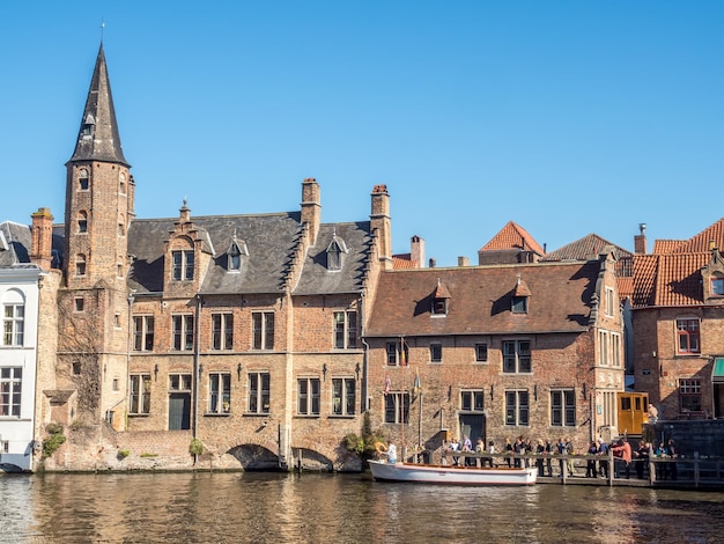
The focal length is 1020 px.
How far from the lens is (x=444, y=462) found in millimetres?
50688

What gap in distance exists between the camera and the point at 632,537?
32.1 m

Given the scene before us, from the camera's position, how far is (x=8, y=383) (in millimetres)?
53688

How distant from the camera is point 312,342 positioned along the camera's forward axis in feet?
180

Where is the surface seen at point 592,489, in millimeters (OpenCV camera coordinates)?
(10213, 9599, 45281)

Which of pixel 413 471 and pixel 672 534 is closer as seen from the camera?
pixel 672 534

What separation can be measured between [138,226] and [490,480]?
89.1 ft

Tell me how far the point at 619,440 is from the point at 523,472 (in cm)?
714

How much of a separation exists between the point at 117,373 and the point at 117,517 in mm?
20122

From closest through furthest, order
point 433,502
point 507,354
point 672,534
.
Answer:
point 672,534 → point 433,502 → point 507,354

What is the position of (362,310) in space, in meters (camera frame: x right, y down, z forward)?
(0.03, 2.05, 54.03)

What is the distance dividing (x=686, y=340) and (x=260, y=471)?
81.1 feet

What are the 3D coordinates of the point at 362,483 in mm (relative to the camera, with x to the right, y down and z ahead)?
(27, 9923, 48094)

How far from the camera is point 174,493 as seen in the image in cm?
4394

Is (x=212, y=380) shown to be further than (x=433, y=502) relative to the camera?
Yes

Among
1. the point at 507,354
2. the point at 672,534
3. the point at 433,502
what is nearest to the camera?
the point at 672,534

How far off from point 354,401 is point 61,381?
51.5 feet

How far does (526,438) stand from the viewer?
50.6m

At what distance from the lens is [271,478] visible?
50656 millimetres

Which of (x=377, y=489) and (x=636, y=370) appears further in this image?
(x=636, y=370)

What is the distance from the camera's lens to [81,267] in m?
55.6

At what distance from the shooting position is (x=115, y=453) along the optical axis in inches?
2098

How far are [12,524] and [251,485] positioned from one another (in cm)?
1419
